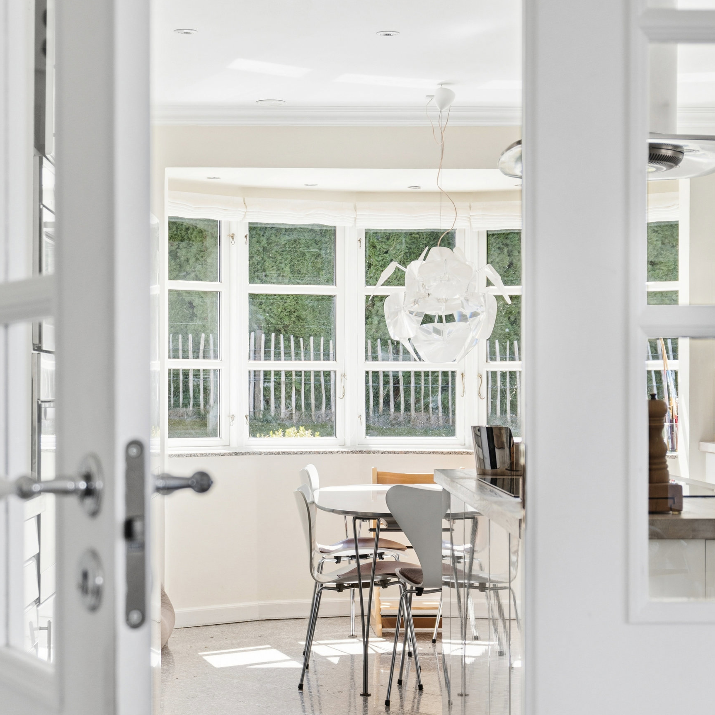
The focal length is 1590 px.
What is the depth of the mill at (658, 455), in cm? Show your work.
Edge pixels: (658, 399), (658, 512)
Physical span: about 23.9 cm
Span in the image = 512 - 399 = 113 px
Distance = focal length * physical span / span in the image = 1590 * 23.9 / 113 = 336.3 cm
